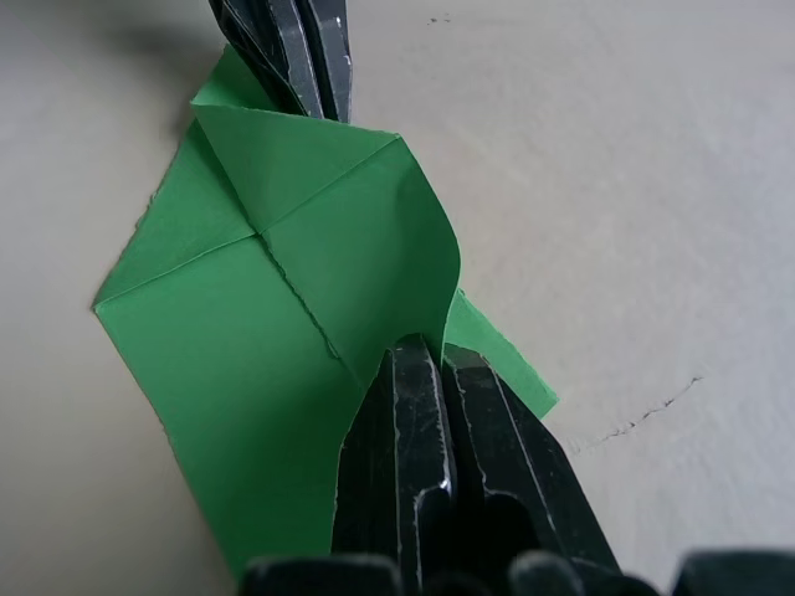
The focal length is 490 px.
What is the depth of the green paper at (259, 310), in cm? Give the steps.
Real size: about 7.8 cm
Opposite edges: (140, 381), (439, 205)
Size in the image = sqrt((439 - 140)^2 + (381 - 205)^2) = 347 px
Distance = focal length * real size / size in the image = 490 * 7.8 / 347 = 11.0 cm
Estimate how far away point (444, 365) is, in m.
0.09
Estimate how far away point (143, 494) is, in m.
0.09
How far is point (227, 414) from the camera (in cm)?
10.0
